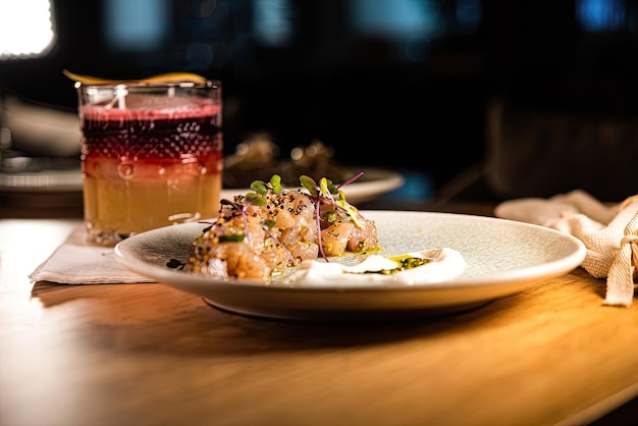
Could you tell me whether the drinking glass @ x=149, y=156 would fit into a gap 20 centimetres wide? yes
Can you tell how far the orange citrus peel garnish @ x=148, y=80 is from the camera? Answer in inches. 35.1 inches
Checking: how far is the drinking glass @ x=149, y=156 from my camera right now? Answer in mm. 886 millimetres
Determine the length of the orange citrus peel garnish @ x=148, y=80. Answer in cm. 9.1 centimetres
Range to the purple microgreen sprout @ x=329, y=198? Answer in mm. 796 millimetres
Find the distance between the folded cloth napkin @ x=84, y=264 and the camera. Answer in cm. 81.5 centimetres
